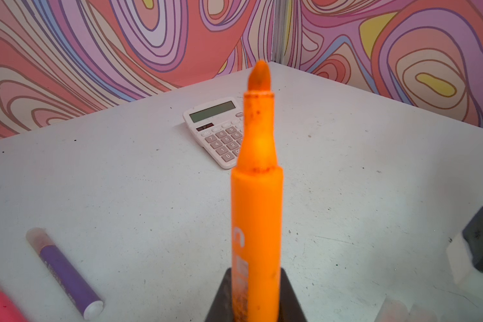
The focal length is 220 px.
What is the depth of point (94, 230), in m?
0.26
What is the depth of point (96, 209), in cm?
28.5
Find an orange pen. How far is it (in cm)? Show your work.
Location: (261, 203)
Opposite edges: (231, 208), (281, 208)
Apparent size = 281 - 231 = 50 px
True size: about 1.3 cm
Depth = focal length * true size / apparent size = 220 * 1.3 / 50 = 5.7 cm
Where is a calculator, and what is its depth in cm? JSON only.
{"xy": [213, 119], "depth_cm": 41.5}
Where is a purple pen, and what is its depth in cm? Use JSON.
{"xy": [86, 300], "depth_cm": 19.4}
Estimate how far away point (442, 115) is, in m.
0.57
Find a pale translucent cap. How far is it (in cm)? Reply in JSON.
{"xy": [39, 239], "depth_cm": 24.2}
